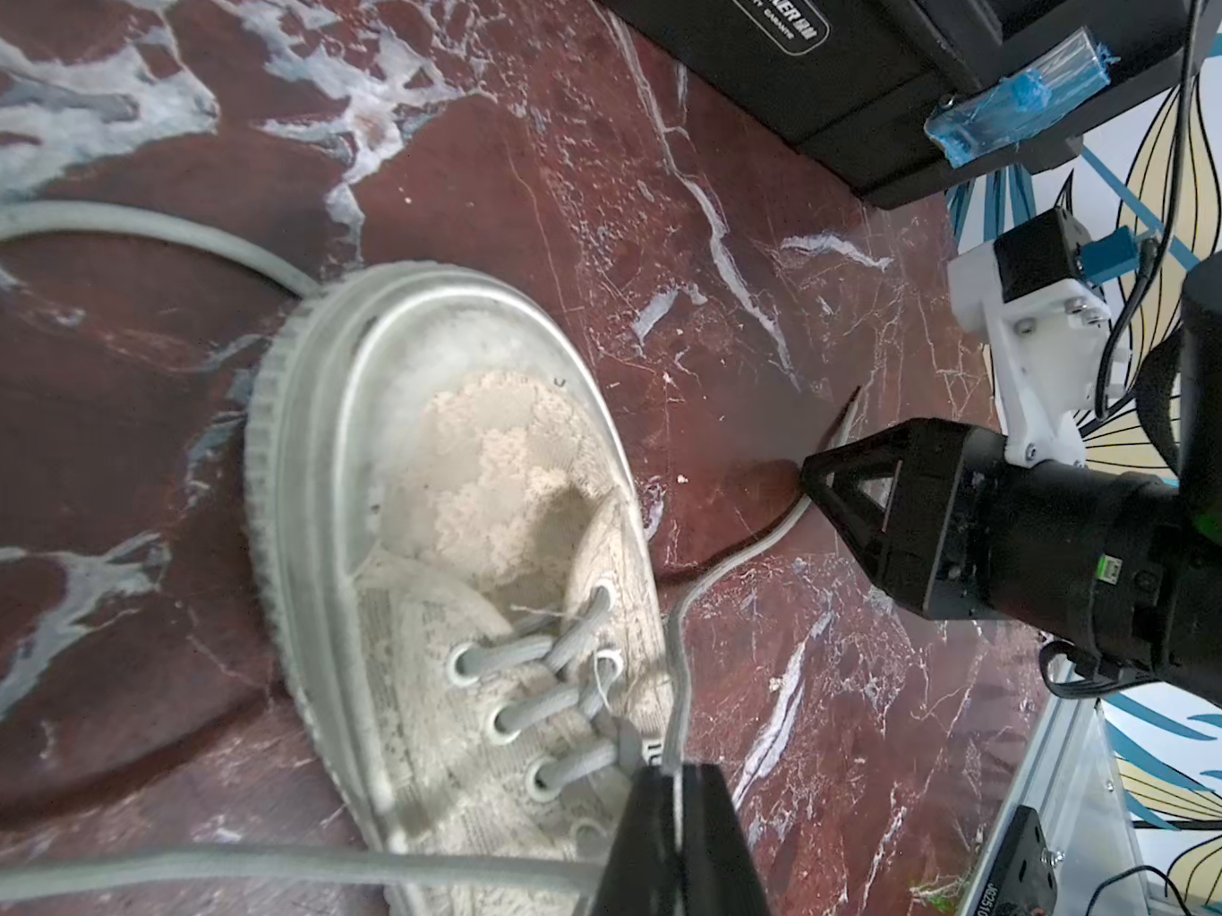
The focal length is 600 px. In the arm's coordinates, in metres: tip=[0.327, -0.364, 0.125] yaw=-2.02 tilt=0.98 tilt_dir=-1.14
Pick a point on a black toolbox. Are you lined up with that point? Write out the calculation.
Black toolbox: pixel (834, 18)
Going straight down, the gripper lands at: (499, 731)
Offset right in the picture ≈ 0.121 m
Offset up in the picture ≈ 0.247 m
Picture right, in the arm's axes = (cos(yaw), sin(yaw)) = (cos(-2.02), sin(-2.02)) = (-0.434, -0.901)
Picture up, in the arm's axes = (-sin(yaw), cos(yaw)) = (0.901, -0.434)
Move = offset right × picture right + offset up × picture up = 0.121 × (-0.434, -0.901) + 0.247 × (0.901, -0.434) = (0.170, -0.216) m
Target = tip + move = (0.327, -0.364) + (0.170, -0.216) = (0.497, -0.580) m
Length of the move = √(0.170² + (-0.216)²) = 0.275 m
Lined up (within 0.02 m)? 0.275 ≥ 0.02, so no
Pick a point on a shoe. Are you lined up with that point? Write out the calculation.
Shoe: pixel (453, 567)
Going straight down, the gripper lands at: (499, 731)
Offset right in the picture ≈ -0.008 m
Offset up in the picture ≈ 0.034 m
Picture right, in the arm's axes = (cos(yaw), sin(yaw)) = (cos(-2.02), sin(-2.02)) = (-0.434, -0.901)
Picture up, in the arm's axes = (-sin(yaw), cos(yaw)) = (0.901, -0.434)
Move = offset right × picture right + offset up × picture up = -0.008 × (-0.434, -0.901) + 0.034 × (0.901, -0.434) = (0.034, -0.008) m
Target = tip + move = (0.327, -0.364) + (0.034, -0.008) = (0.361, -0.372) m
Length of the move = √(0.034² + (-0.008)²) = 0.035 m
Lined up (within 0.02 m)? 0.035 ≥ 0.02, so no
